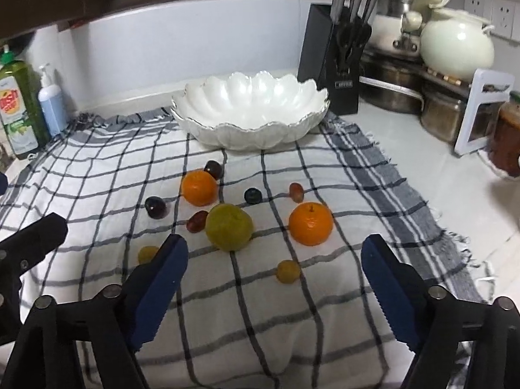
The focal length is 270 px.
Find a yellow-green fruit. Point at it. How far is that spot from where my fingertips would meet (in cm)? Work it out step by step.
Where the fingertips would meet: pixel (276, 236), depth: about 12.9 cm
Yellow-green fruit: pixel (228, 226), depth: about 24.8 cm
Ahead = object depth - fingertip depth = 24.8 - 12.9 = 11.9 cm
Right of the fingertips: about -4.5 cm
Down from the fingertips: about 2.5 cm
Distance = sqrt(ahead^2 + right^2 + down^2) = sqrt(11.9^2 + (-4.5)^2 + 2.5^2) = 13.0 cm
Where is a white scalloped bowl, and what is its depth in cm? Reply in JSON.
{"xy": [210, 133], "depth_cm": 37.8}
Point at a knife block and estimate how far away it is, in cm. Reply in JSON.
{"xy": [329, 68], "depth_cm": 50.2}
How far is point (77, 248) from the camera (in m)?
0.25
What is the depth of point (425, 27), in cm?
40.1
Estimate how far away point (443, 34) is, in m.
0.36
